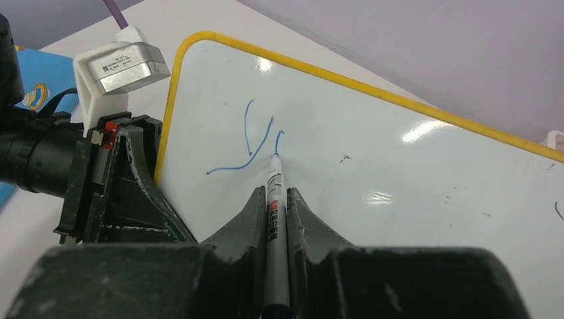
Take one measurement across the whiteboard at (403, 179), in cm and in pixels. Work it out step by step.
Physical size: about 27.6 cm
Edge pixels: (165, 128), (558, 213)
Size in the image = sqrt((558 - 165)^2 + (213 - 128)^2) = 402 px
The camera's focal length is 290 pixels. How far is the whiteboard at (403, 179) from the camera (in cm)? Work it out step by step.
Depth = focal length * physical size / size in the image = 290 * 27.6 / 402 = 19.9 cm
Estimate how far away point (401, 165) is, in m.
0.198
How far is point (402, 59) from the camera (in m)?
0.540
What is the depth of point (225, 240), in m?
0.079
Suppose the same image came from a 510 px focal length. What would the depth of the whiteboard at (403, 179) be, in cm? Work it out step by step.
Depth = focal length * physical size / size in the image = 510 * 27.6 / 402 = 35.0 cm
